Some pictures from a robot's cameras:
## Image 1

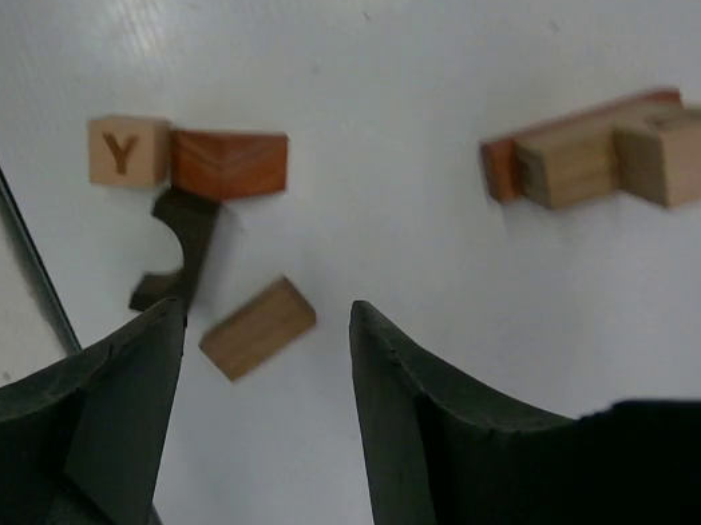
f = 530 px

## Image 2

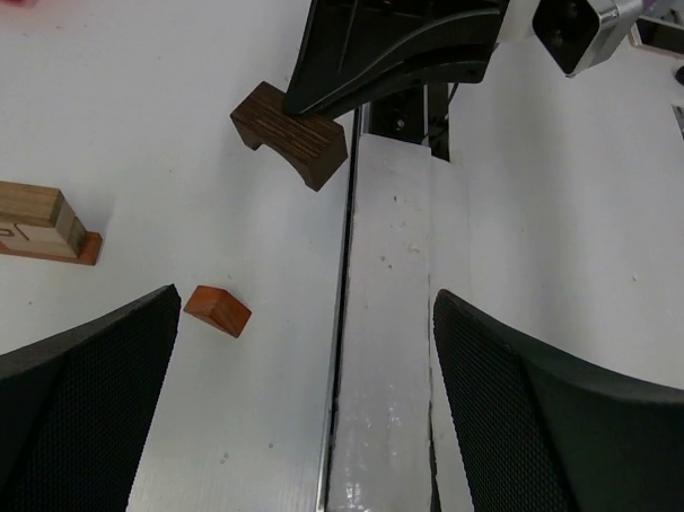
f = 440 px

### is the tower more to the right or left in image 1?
Right.

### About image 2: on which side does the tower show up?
Left.

